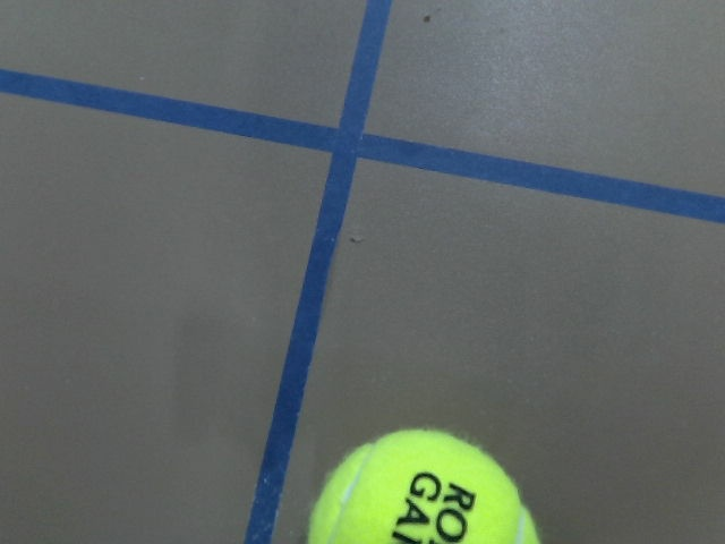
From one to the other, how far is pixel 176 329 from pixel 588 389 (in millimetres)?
161

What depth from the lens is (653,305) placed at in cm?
19.8

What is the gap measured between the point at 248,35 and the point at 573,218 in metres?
0.15

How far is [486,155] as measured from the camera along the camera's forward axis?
207 mm

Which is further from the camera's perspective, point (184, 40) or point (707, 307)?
point (184, 40)

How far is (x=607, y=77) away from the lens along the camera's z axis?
20.8cm

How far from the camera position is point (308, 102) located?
8.42 inches

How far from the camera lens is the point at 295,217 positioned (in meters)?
0.21

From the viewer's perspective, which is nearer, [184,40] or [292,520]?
[292,520]

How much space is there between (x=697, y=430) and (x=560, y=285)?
7.3 cm

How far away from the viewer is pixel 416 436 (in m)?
0.16

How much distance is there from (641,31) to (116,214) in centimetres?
22.5

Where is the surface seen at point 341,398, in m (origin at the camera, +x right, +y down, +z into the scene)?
(-0.008, 0.049, 0.201)

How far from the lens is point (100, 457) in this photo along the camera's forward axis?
0.669 ft

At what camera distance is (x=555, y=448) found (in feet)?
0.64

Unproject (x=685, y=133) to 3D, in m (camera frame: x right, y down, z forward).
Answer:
(0.126, -0.054, 0.204)

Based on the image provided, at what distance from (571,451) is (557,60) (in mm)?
153

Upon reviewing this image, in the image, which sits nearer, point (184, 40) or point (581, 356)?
point (581, 356)

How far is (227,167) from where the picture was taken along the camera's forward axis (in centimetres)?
21.3

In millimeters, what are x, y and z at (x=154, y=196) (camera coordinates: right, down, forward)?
(-85, -30, 213)

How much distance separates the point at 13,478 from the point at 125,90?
163 mm
